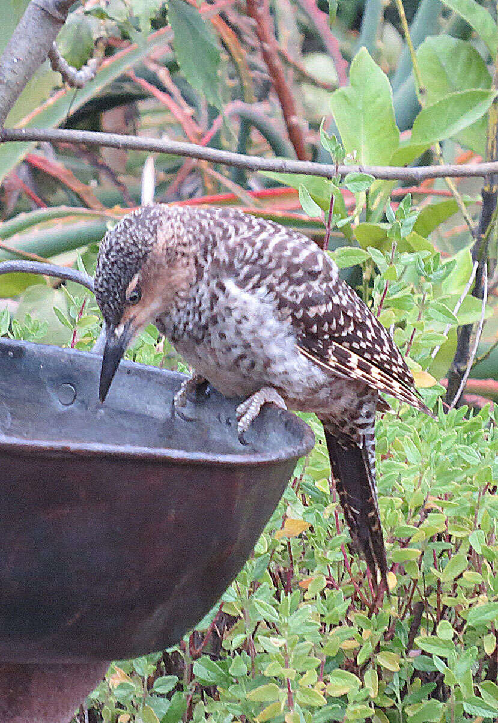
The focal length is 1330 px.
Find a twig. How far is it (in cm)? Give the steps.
Position in the image: (477, 337)
Opposite edges: (452, 408), (486, 263)
Apparent size = √((486 - 452)² + (408 - 263)²) = 149 px
Real size ≈ 9.6 cm
Depth = focal length × real size / apparent size = 1330 × 9.6 / 149 = 85.7 cm
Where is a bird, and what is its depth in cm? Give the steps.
Position in the image: (259, 333)
Opposite edges: (123, 218), (386, 559)
Apparent size = √((386 - 123)² + (559 - 218)²) = 431 px
Real size ≈ 23.7 cm
Depth = focal length × real size / apparent size = 1330 × 23.7 / 431 = 73.1 cm
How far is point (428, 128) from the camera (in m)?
0.931
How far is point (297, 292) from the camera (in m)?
0.743
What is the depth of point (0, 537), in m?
0.496
